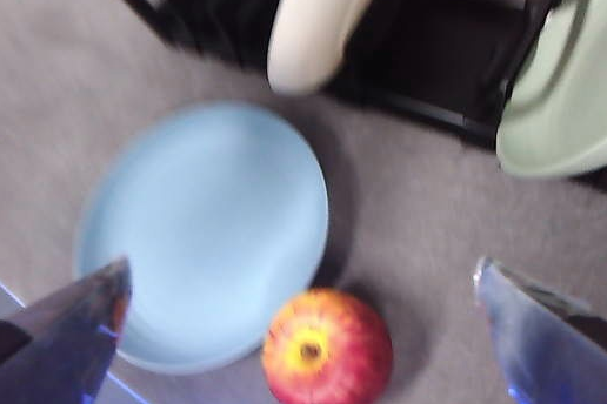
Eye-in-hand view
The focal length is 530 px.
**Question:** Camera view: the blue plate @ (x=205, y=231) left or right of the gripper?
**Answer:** Confirmed: left.

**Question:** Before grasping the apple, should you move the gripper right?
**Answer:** Yes.

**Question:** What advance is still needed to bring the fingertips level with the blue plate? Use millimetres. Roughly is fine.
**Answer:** 244 millimetres ahead.

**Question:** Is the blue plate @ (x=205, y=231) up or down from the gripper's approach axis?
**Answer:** It's down.

